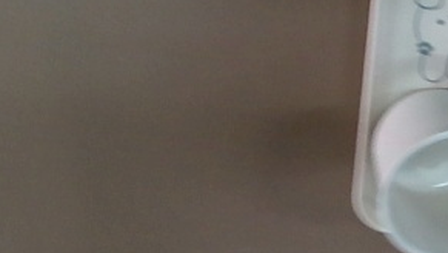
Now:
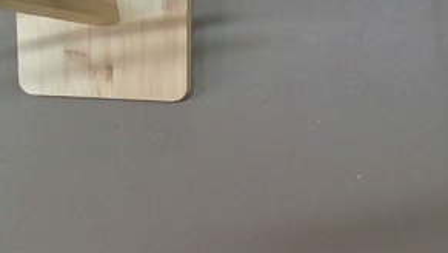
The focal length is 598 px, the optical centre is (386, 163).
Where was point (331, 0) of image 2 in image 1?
out of view
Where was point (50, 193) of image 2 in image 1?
out of view
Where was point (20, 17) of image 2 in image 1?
out of view
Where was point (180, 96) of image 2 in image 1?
out of view
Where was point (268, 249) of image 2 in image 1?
out of view
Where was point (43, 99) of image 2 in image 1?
out of view
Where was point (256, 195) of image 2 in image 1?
out of view
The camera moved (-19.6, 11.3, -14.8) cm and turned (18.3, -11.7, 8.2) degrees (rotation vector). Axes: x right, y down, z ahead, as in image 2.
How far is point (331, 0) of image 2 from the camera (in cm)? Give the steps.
In image 1: out of view, so can't triangulate
Estimated depth ≈ 55.3 cm
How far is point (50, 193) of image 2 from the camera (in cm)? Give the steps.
In image 1: out of view, so can't triangulate
Estimated depth ≈ 58.6 cm
